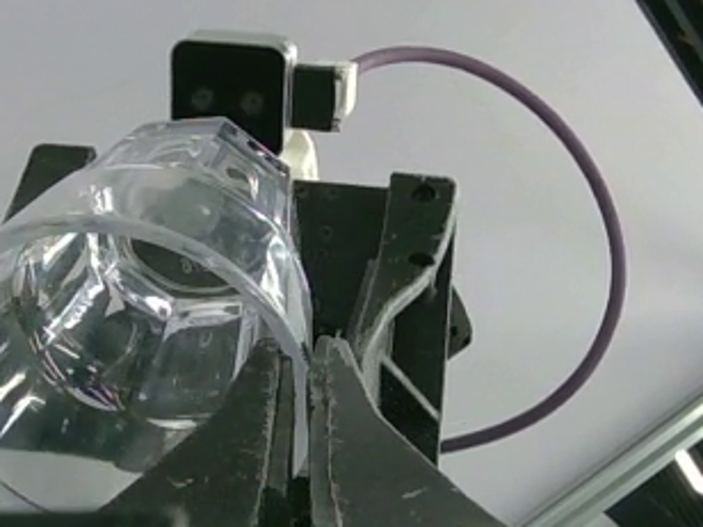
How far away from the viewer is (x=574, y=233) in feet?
2.896

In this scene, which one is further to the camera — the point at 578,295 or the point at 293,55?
the point at 578,295

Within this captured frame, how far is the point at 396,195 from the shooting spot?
0.279m

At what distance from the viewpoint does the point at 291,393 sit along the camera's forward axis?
119 mm

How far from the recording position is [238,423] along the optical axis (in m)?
0.103

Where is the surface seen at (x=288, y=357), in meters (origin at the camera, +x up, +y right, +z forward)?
(-0.014, -0.010, 0.138)

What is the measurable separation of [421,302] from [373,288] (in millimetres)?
37

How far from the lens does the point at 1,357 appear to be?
163mm

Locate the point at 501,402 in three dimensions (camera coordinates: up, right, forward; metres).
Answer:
(-0.134, 0.143, 0.872)

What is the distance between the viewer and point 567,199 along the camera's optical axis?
0.881 meters

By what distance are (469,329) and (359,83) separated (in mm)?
520

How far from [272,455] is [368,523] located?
0.071 feet

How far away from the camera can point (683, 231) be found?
0.903 meters

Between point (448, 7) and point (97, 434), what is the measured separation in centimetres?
76.3

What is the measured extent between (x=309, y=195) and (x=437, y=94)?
0.590 metres

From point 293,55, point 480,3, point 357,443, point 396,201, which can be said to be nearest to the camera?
point 357,443

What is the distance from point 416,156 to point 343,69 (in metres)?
0.535

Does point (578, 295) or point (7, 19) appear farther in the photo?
point (578, 295)

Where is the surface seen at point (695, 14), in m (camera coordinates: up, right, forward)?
(0.817, 1.125, 2.969)

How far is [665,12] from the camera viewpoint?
10.044 ft

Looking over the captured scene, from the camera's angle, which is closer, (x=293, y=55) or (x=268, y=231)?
(x=268, y=231)

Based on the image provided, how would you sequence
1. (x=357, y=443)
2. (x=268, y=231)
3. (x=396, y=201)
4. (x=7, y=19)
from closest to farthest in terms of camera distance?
(x=357, y=443) → (x=268, y=231) → (x=396, y=201) → (x=7, y=19)

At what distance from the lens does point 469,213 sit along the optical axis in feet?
2.836
